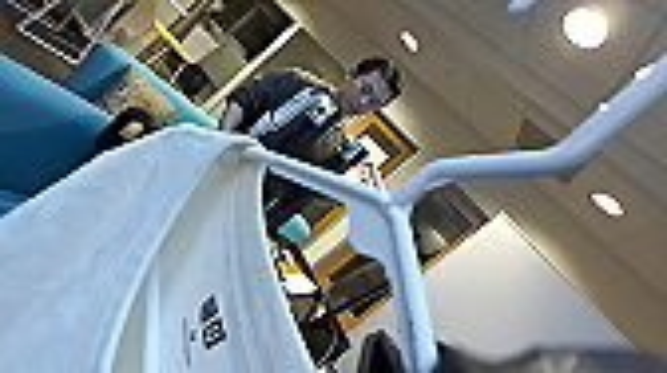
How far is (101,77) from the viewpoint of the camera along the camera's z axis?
159.2 cm

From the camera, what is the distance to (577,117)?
2737 mm

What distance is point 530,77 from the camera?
2.84 meters
